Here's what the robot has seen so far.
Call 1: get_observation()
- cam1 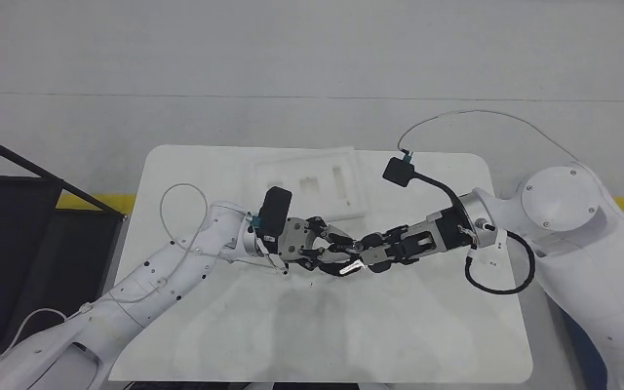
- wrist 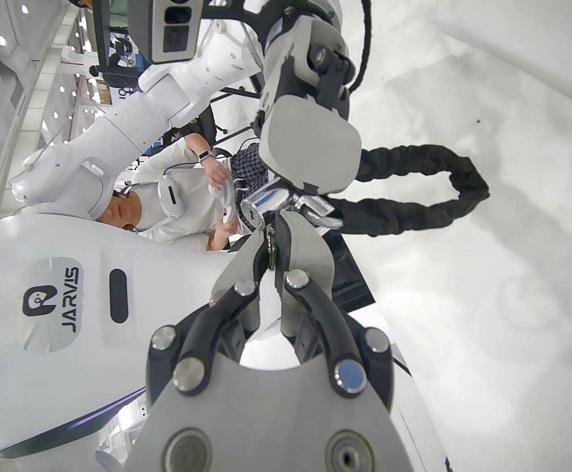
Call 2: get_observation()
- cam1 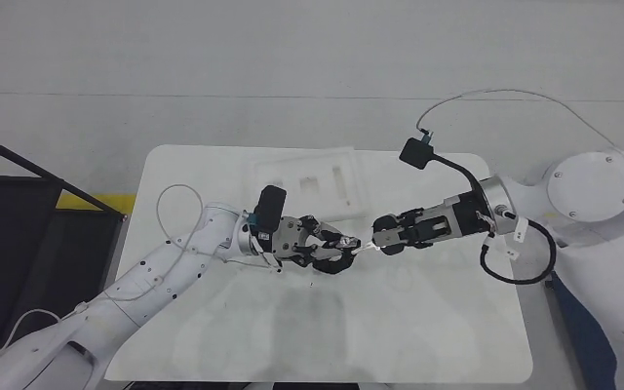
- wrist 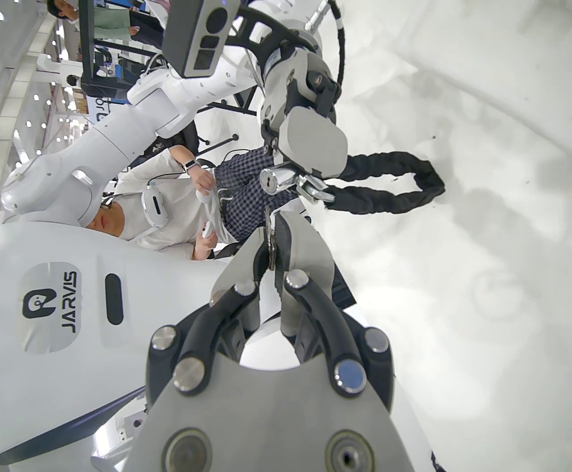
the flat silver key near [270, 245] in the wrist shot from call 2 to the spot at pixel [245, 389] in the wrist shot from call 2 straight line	6.9 cm
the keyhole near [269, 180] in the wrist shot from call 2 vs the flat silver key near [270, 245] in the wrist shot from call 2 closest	the flat silver key
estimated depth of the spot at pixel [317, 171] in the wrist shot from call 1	11.7 cm
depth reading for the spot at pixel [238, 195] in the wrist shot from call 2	92.9 cm
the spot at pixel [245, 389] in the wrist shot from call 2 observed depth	5.5 cm
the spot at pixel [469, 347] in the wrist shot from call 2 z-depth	30.3 cm
